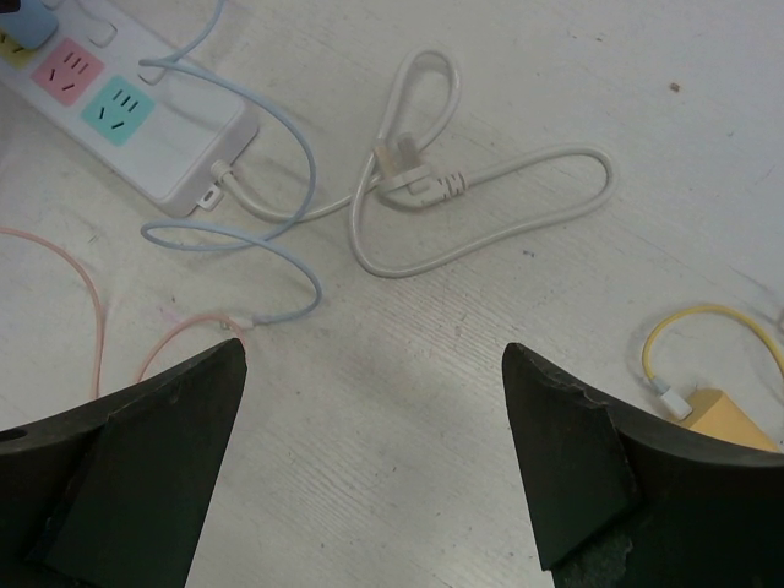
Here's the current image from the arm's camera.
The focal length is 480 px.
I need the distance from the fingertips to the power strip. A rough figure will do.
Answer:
~0.22 m.
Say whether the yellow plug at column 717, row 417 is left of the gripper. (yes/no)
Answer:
No.
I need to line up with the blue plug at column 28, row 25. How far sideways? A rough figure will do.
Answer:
0.20 m to the left.
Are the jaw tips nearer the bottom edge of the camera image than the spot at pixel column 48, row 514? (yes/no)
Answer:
No.
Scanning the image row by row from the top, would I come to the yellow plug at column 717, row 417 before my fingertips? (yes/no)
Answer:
No.
